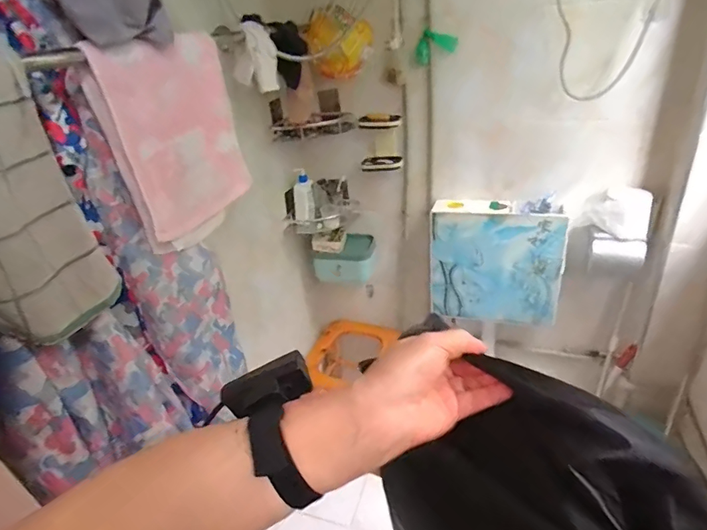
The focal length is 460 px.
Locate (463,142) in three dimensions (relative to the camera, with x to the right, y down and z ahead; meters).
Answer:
(0.308, -0.343, 1.305)

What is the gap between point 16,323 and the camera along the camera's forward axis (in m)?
0.531

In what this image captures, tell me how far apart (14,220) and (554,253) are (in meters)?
1.242

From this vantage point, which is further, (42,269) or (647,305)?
(647,305)

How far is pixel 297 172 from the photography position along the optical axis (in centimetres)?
138.8

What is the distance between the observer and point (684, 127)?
3.592 ft

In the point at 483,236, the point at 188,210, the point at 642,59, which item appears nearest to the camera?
the point at 188,210

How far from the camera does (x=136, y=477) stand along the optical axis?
0.304 metres

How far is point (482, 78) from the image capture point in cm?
119.4

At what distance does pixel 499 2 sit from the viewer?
1.078 meters

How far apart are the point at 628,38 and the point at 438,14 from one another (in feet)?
1.411

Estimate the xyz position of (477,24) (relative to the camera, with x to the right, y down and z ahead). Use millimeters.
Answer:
(297, -577, 1120)

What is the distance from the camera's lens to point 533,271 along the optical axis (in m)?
1.369

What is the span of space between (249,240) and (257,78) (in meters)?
0.612

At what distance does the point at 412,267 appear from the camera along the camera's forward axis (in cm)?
161.7

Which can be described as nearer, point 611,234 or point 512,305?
point 611,234

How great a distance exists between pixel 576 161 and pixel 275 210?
2.829 ft

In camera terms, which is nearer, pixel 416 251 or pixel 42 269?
pixel 42 269

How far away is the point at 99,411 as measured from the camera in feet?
2.280

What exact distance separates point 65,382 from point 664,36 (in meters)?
1.348

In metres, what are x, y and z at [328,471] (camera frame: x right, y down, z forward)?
(-0.017, 0.142, 0.315)

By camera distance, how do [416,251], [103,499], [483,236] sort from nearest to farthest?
[103,499] → [483,236] → [416,251]

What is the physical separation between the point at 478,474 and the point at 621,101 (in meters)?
1.035
